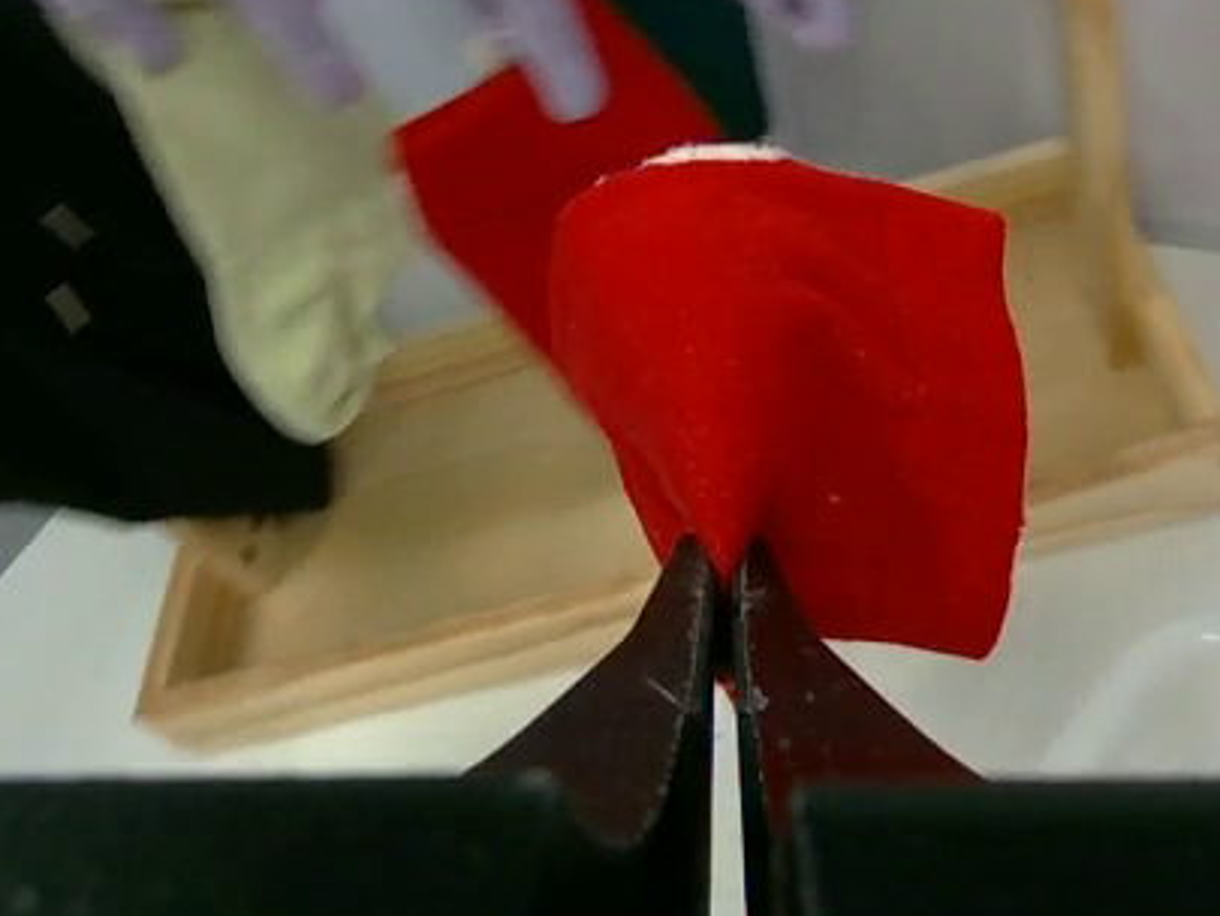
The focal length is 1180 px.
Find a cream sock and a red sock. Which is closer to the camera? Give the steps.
Cream sock: pixel (296, 191), depth: about 35.9 cm
Red sock: pixel (805, 381), depth: about 15.3 cm
Compare the depths: 15.3 < 35.9
Answer: red sock
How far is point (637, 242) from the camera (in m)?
0.158
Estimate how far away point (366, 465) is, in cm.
74.7
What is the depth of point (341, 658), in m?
0.598
